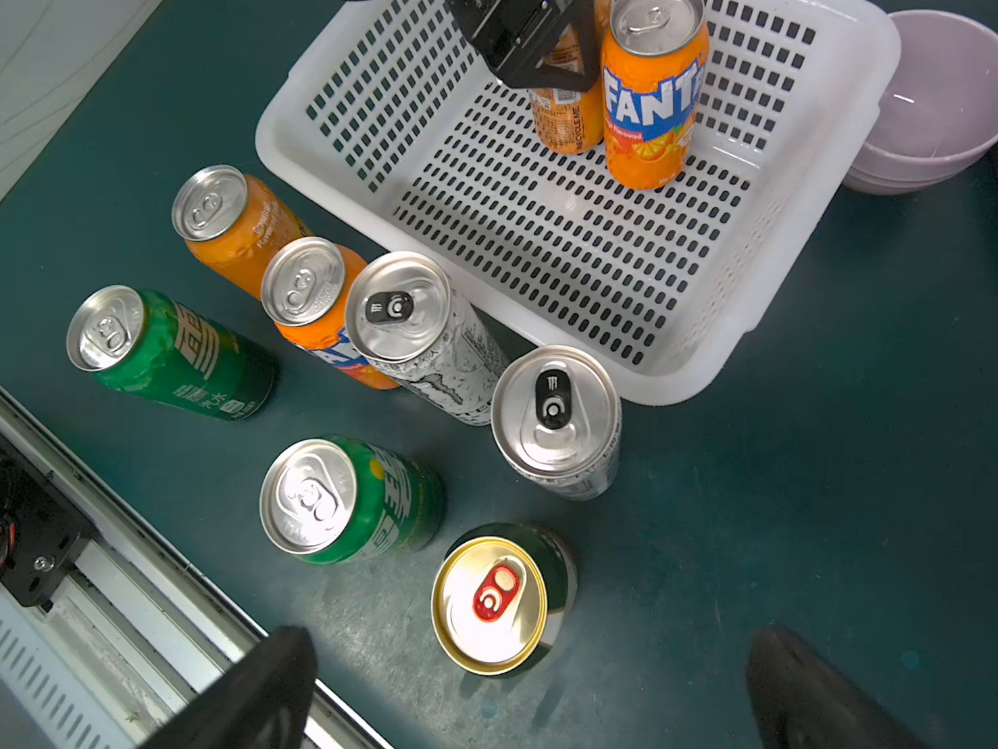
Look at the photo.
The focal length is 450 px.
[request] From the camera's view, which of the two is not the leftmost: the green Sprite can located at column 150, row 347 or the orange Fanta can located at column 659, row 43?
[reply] the orange Fanta can
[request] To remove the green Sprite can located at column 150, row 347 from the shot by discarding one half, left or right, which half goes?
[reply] left
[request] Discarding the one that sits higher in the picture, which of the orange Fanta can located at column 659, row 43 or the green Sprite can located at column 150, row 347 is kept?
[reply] the green Sprite can
